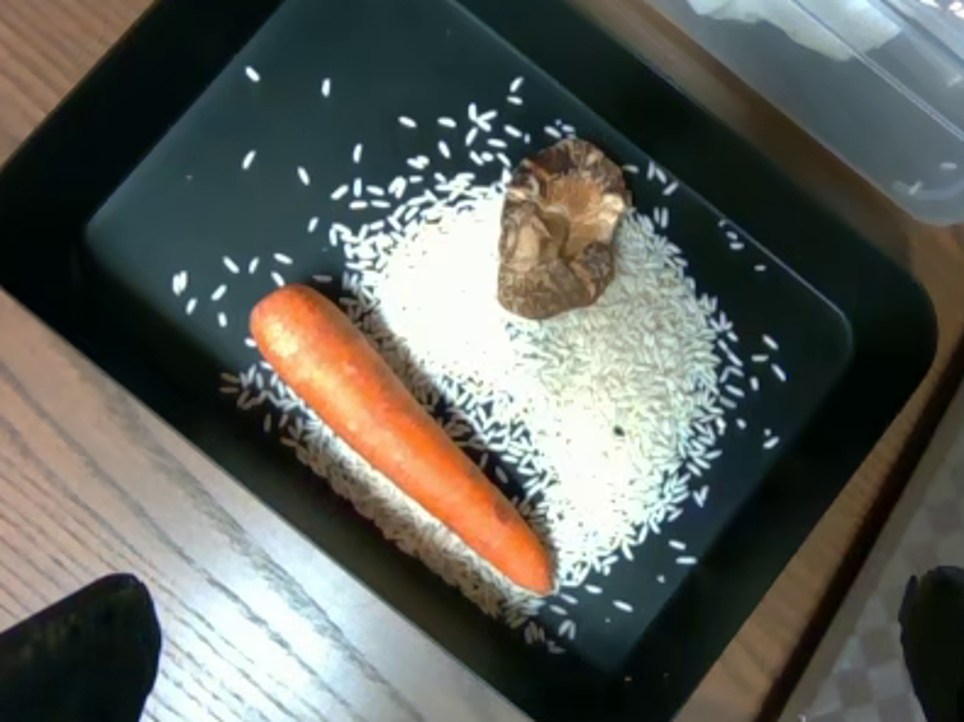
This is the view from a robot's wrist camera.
Horizontally in the image, is the black tray at (x=123, y=201) on the left or the right of the carrot?
Answer:
left
Does the carrot measure narrower than 1cm?
Answer:
No.
For reaching the black tray at (x=123, y=201), does the carrot go up or down in the picture?
Answer:
up
